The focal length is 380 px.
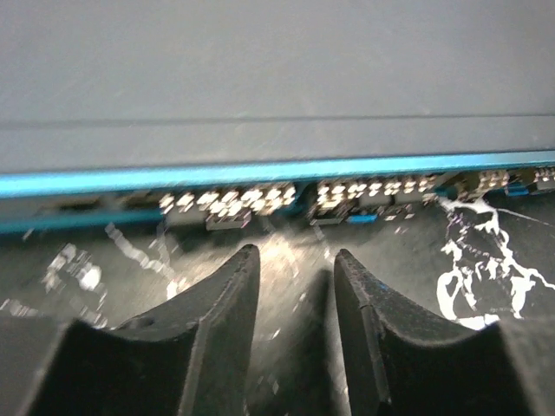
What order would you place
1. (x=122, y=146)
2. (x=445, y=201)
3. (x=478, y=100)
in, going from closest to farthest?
1. (x=122, y=146)
2. (x=478, y=100)
3. (x=445, y=201)

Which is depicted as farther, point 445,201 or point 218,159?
point 445,201

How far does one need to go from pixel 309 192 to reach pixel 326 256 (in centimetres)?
3.4

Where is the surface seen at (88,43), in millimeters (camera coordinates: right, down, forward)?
(-61, -53, 124)

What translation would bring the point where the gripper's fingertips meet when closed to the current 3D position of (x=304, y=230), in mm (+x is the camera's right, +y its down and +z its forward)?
(4, -9, 13)

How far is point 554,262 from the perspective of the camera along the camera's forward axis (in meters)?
0.179

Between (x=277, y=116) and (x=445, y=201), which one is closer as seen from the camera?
(x=277, y=116)

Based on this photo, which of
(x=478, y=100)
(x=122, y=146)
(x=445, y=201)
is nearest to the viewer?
(x=122, y=146)

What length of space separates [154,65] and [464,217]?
0.495 ft

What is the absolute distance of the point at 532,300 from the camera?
0.556ft

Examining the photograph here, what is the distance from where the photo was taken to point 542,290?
0.172 metres

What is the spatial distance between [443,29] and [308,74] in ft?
0.228

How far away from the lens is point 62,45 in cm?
12.2

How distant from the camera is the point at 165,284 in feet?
0.475

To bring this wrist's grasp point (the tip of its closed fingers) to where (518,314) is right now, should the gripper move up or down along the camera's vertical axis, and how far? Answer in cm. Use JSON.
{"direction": "down", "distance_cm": 3.0}

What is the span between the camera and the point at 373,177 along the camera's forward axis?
135 millimetres

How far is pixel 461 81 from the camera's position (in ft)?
0.486

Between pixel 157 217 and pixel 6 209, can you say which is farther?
pixel 157 217

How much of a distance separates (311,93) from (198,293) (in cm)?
7.9

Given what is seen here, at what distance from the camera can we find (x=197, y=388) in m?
0.064

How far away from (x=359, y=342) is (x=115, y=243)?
0.101 meters

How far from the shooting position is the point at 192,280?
0.147m

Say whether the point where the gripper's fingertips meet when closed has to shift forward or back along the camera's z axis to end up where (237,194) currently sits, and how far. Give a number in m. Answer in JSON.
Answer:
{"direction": "back", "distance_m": 0.024}

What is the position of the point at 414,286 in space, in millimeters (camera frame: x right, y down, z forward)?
(61, 35, 162)

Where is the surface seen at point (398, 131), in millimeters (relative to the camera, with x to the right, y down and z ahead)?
(44, -28, 134)

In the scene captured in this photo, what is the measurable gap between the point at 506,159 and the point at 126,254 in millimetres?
152

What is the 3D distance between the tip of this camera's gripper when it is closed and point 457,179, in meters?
0.076
